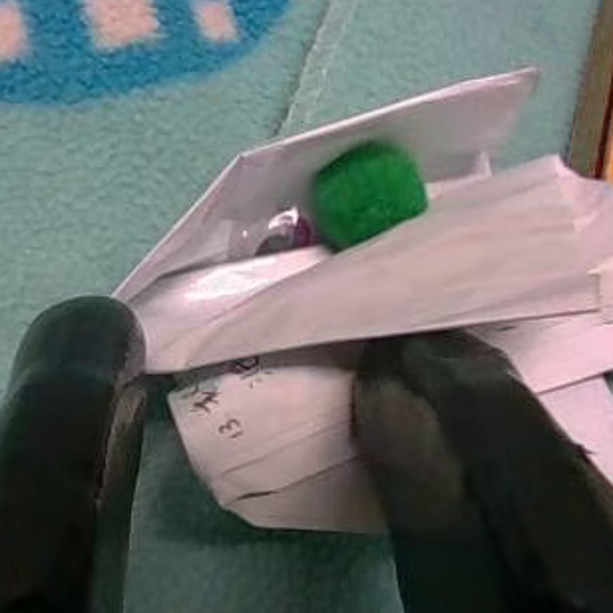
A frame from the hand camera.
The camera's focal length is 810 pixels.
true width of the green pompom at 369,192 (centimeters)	1.7
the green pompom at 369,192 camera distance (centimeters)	11.4
